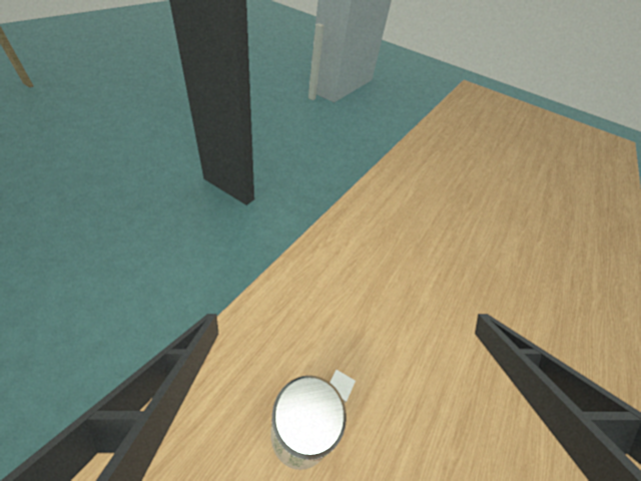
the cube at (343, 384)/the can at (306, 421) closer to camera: can
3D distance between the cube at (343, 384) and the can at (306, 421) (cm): 11.4
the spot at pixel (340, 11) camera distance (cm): 238.0
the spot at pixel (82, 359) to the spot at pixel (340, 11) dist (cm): 273.1
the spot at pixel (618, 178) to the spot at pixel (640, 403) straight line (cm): 71.7
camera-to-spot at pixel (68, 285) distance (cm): 138.7
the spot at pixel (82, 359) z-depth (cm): 119.9
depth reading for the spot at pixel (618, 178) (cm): 90.2
